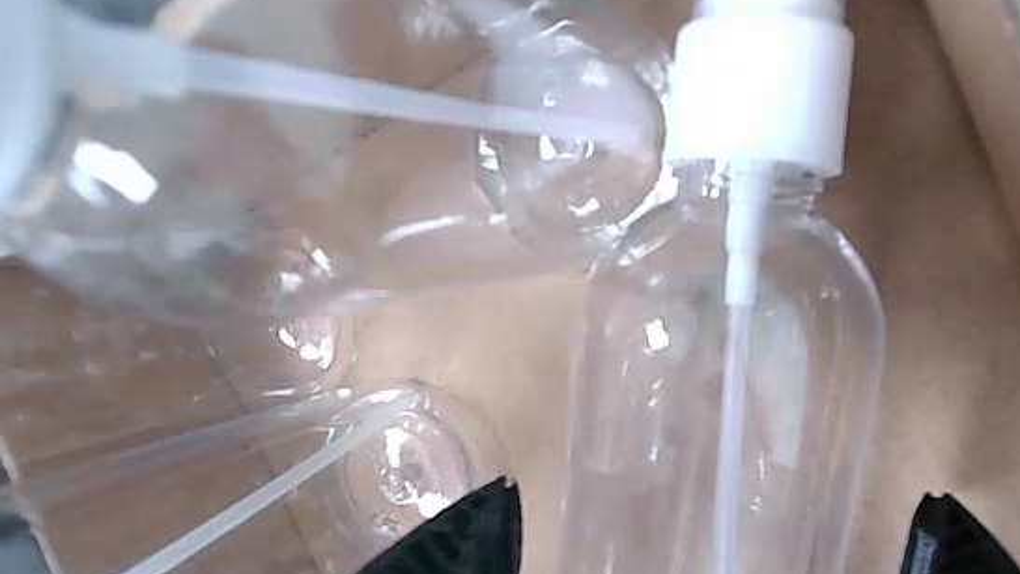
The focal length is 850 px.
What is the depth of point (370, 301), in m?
0.163
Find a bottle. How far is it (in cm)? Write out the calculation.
Position in the image: (658, 565)
Endpoints: (576, 389), (869, 426)
Span in the image = sqrt((869 - 576)^2 + (426 - 389)^2) = 295 px
True span: about 5.0 cm
Depth = focal length * true span / span in the image = 850 * 5.0 / 295 = 14.4 cm
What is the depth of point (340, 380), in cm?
17.1
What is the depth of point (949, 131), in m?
0.118
